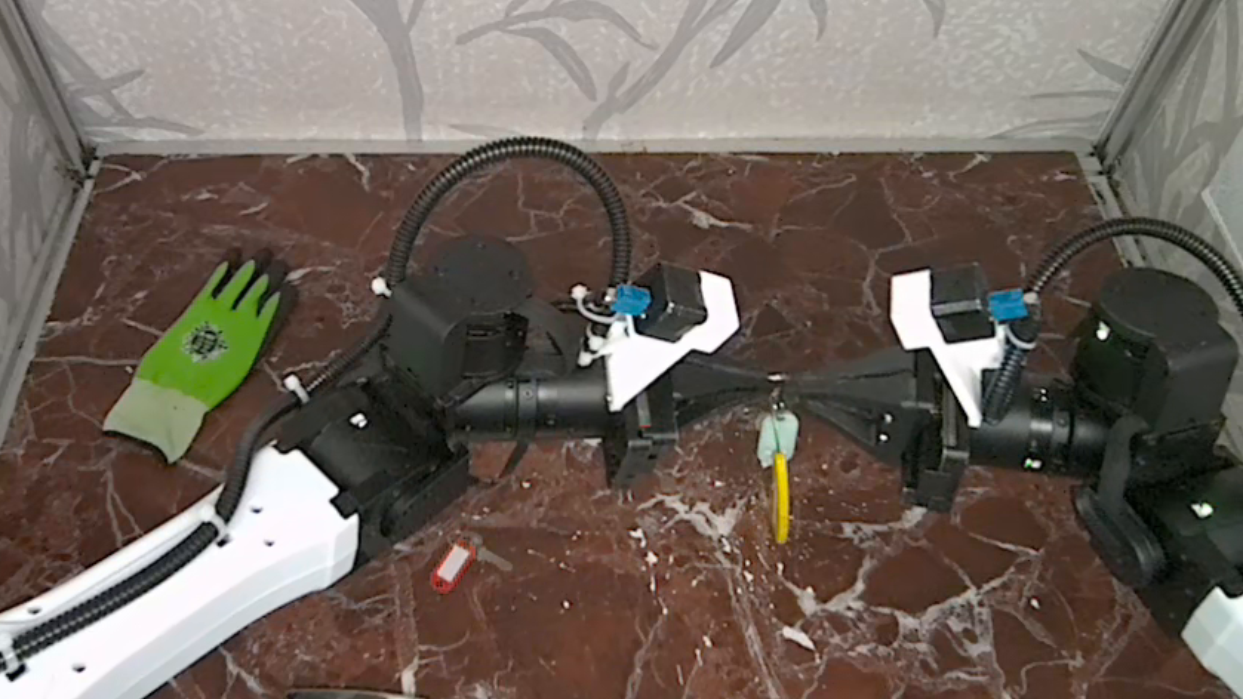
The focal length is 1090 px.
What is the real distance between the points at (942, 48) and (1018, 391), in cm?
67.5
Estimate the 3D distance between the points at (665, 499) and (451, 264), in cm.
48.9
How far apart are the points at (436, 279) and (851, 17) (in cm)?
75.9
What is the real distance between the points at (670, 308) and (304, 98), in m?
0.798
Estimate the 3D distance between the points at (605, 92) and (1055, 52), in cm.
49.4
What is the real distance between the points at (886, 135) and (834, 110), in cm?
8.3
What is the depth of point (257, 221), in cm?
117.7
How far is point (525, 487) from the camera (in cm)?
97.3
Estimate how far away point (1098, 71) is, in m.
1.211
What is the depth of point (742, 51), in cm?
118.7
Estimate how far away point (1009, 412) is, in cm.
60.2
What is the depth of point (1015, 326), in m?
0.580
